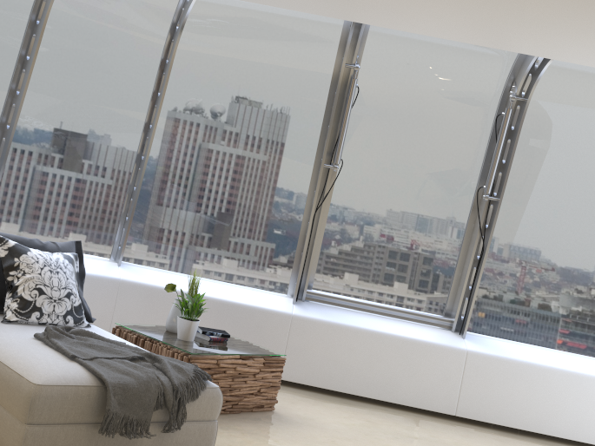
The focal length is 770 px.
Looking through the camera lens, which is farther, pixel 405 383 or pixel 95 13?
pixel 405 383

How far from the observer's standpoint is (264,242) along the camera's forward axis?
23.5 ft

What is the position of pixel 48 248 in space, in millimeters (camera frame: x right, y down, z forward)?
(-1705, 176, 5209)

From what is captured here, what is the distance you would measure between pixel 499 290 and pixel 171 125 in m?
3.36

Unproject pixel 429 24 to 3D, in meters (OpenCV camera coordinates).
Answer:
(0.90, -1.35, 5.24)

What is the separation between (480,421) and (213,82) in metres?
3.86

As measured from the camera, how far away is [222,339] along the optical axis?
5783 millimetres

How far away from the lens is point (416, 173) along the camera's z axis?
273 inches

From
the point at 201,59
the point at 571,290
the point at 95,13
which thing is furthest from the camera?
the point at 571,290

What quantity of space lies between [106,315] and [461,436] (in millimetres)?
3127

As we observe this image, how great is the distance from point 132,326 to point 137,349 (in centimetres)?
127

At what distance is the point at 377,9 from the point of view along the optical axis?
16.8ft

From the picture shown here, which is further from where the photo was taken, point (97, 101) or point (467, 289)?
point (467, 289)

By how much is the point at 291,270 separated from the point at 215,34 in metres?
2.26

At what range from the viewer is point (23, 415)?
355 cm

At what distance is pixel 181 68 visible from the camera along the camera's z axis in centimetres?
674

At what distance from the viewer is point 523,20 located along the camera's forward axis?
4.79 meters

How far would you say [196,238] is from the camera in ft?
23.5

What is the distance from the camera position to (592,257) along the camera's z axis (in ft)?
23.2

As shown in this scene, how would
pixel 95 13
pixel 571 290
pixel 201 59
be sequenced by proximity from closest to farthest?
pixel 95 13 → pixel 201 59 → pixel 571 290

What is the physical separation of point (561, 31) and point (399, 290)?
10.1ft

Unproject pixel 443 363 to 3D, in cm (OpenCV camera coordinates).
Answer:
(126, 121, 678)
